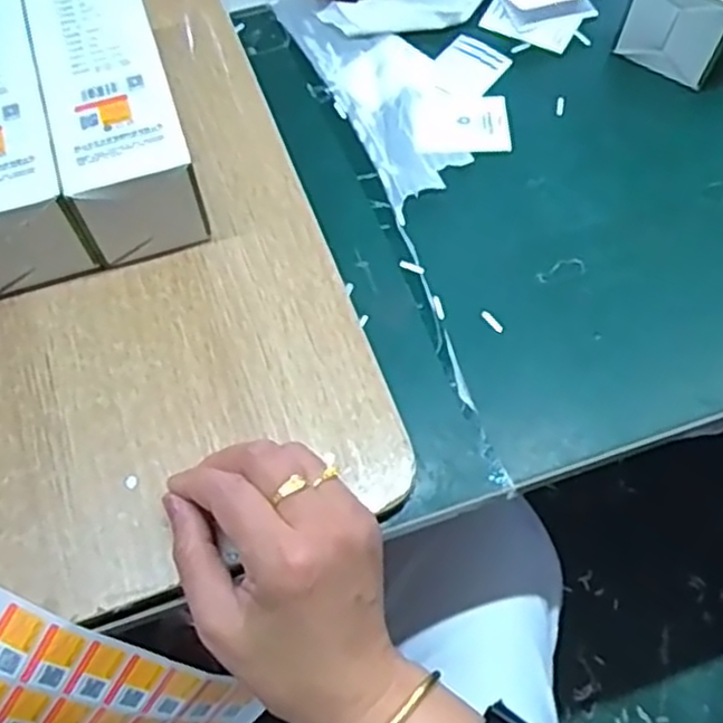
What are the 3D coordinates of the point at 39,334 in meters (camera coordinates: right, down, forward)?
(-0.183, -0.015, 0.428)

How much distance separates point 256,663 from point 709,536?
0.98 meters

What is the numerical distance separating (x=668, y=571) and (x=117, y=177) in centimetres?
100.4

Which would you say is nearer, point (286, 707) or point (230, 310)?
point (286, 707)

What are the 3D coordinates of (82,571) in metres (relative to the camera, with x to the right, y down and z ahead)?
(-0.137, 0.103, 0.373)

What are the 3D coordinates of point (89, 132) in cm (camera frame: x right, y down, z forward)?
(-14.7, -12.4, 40.7)

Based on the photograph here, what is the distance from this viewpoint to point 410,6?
0.57 metres

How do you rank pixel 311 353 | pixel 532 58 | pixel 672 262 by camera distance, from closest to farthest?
pixel 311 353 < pixel 672 262 < pixel 532 58

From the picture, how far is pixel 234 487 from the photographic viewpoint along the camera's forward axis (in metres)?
0.34

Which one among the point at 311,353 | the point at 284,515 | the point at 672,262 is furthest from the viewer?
the point at 672,262

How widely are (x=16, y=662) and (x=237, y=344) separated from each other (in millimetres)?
191

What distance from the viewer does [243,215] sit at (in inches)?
18.35

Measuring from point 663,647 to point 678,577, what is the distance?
4.07 inches

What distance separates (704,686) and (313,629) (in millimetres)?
916

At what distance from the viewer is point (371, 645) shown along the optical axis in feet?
1.14

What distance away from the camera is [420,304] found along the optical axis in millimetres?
462

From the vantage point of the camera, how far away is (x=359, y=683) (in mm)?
337

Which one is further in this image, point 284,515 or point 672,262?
point 672,262

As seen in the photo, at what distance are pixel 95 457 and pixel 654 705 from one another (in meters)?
0.92

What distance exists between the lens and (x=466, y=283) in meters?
0.47

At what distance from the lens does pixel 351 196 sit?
490mm

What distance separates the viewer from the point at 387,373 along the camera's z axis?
440 millimetres
